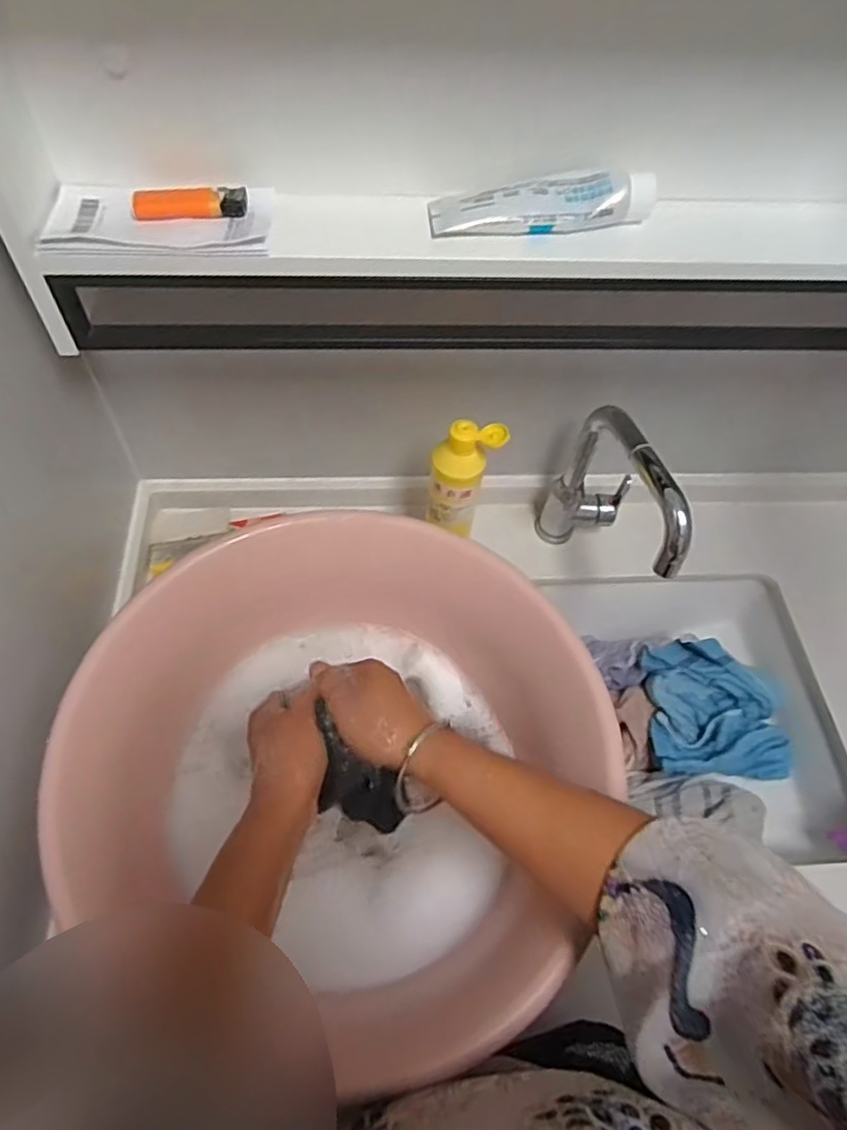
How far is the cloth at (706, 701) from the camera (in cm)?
77.0
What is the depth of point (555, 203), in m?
0.477
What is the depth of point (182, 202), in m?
0.472
